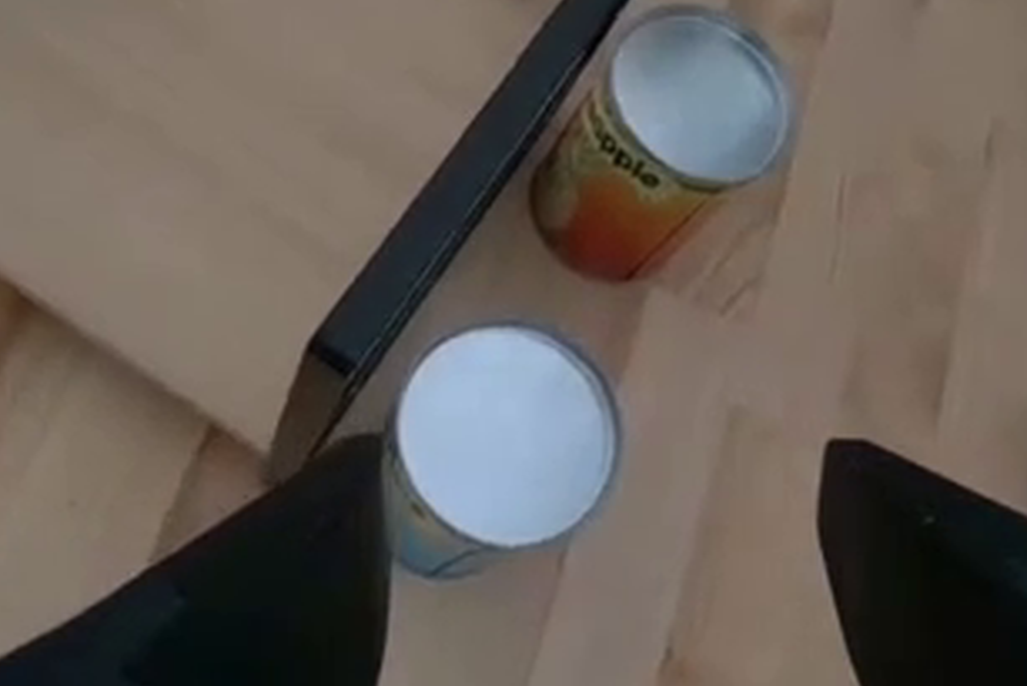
Compared with the silver-topped can near (x=503, y=426), is the orange-red can near (x=674, y=135) further right or left in the photo?
Options: right | left

right

if the fingers only open to 0.04 meters, is the orange-red can near (x=674, y=135) narrow enough for them?
Options: Yes | No

No

Which way in the image, up or down, should the robot move the orange-red can near (x=674, y=135) to put it at the silver-topped can near (x=503, y=426)?
Options: down | up

down

